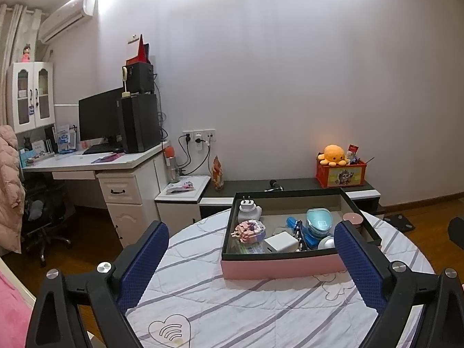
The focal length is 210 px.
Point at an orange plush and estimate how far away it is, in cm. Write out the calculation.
Location: (333, 155)
Edges: (332, 144), (333, 166)
Apparent size = √((333 − 332)² + (166 − 144)²) = 22 px
Actual size ≈ 14.0 cm
Depth = focal length × actual size ÷ apparent size = 210 × 14.0 ÷ 22 = 133.6 cm
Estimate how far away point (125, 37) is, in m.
1.287
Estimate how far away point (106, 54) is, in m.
1.326
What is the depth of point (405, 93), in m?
1.329
